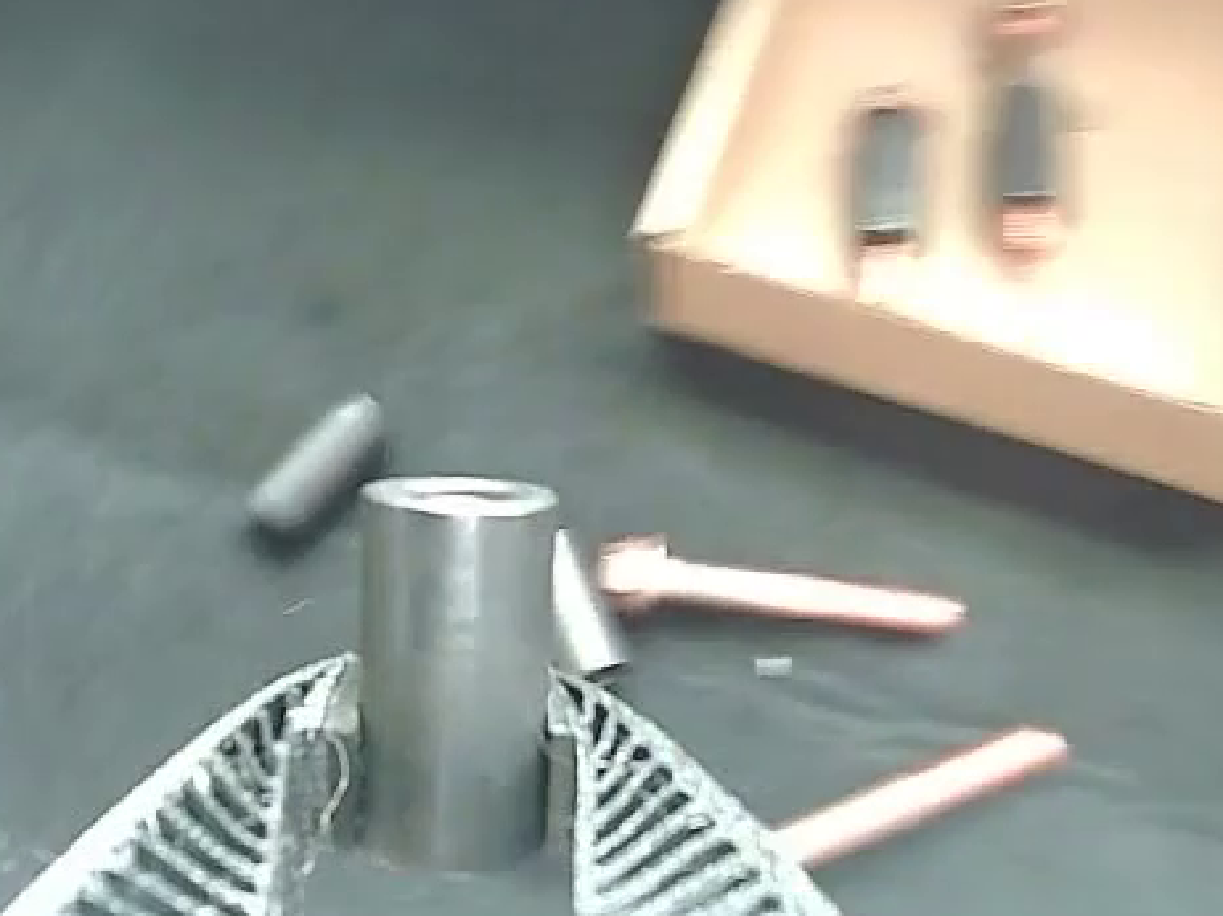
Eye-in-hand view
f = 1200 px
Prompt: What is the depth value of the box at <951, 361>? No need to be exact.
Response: roughly 28 centimetres

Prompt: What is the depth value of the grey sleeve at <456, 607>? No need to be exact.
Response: roughly 12 centimetres

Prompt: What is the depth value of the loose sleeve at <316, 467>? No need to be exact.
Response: roughly 31 centimetres

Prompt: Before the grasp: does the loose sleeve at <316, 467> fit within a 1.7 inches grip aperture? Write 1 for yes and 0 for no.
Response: 1

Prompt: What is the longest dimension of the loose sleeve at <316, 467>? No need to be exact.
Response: roughly 4 centimetres

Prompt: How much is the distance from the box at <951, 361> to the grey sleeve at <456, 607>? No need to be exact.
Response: roughly 20 centimetres

